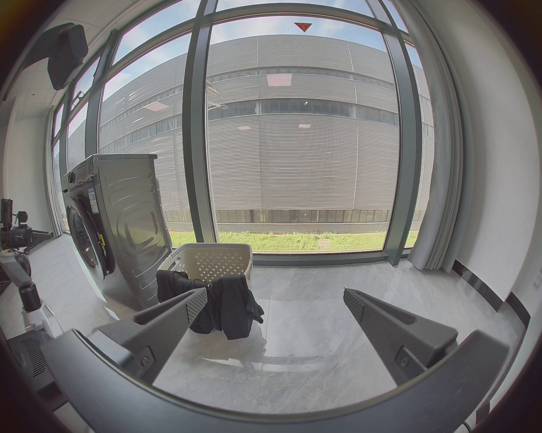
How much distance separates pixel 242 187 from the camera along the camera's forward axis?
37.37 inches

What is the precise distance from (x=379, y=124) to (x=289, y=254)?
3.748ft

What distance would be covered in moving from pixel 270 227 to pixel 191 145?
73.4 centimetres

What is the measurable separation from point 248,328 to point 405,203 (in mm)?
1192

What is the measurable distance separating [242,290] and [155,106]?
139.2cm

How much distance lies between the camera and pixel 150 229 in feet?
2.17

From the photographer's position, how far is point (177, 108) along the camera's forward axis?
79.2 centimetres

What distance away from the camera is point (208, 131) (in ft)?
2.75

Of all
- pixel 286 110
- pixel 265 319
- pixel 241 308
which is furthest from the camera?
pixel 286 110

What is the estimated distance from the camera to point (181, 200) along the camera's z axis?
1.00 m

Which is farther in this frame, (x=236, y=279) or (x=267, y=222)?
(x=267, y=222)

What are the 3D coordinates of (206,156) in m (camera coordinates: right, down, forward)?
(-0.438, -0.409, 0.901)

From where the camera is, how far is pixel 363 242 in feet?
3.40

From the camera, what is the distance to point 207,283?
0.47 metres

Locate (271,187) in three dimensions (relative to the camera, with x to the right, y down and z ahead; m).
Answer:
(-0.003, -0.186, 0.941)

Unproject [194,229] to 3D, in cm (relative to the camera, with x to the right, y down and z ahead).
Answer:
(-51.2, 8.7, 91.7)

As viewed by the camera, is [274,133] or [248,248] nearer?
[248,248]

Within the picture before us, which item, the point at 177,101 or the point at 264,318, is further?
the point at 177,101

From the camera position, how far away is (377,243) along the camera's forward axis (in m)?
1.04

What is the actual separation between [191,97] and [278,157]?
0.66 m

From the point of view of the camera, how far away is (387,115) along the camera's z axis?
72.5cm

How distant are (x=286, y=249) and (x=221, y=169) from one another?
0.73m

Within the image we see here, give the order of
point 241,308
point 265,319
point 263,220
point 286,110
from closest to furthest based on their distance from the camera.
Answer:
point 241,308, point 265,319, point 286,110, point 263,220
